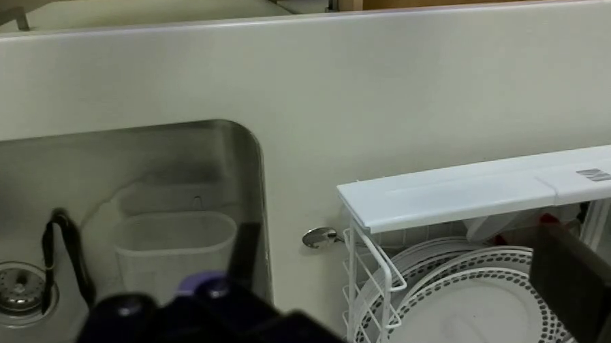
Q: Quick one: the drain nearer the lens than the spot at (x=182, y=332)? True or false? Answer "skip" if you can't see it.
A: false
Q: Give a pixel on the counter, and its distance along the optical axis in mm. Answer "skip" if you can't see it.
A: (x=135, y=88), 524 millimetres
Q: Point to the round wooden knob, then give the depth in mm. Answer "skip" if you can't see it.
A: skip
